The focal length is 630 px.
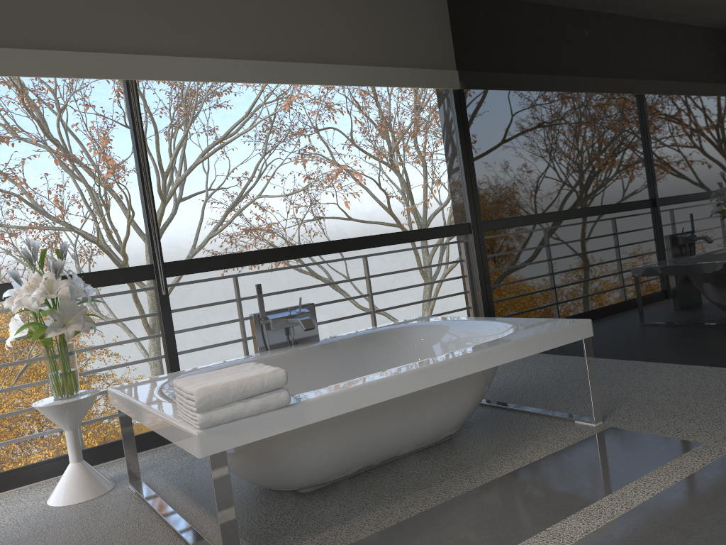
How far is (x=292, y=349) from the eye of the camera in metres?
3.45

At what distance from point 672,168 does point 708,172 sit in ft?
0.71

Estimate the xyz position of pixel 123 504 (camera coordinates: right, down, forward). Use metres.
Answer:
(-1.09, 1.08, 2.85)

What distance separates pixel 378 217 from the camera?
6572mm

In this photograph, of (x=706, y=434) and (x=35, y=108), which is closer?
(x=706, y=434)

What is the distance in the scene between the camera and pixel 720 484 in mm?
2195

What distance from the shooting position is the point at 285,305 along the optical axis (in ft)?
18.8

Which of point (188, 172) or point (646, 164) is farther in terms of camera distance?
point (188, 172)

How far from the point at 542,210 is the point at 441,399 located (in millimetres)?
2310

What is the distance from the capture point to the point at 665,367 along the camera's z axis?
3.89 meters

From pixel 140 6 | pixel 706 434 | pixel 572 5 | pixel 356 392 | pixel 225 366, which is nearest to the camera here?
pixel 356 392

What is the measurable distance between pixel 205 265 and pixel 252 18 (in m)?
1.68

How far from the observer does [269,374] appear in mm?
2068

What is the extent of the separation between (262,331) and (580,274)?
2.30 meters

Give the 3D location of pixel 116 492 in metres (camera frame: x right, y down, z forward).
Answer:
(-1.19, 1.09, 3.02)

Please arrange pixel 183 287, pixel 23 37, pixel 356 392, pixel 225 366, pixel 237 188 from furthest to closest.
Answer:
pixel 237 188
pixel 183 287
pixel 23 37
pixel 225 366
pixel 356 392

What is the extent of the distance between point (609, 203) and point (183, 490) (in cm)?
313

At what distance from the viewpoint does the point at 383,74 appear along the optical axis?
4748mm

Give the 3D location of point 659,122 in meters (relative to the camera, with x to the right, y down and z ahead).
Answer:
(1.80, -0.87, 3.81)

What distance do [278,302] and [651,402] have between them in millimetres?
3313

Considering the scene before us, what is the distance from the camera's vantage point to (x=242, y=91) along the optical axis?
6117mm

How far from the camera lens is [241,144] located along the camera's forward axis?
5904 mm

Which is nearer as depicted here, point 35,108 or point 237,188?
point 237,188
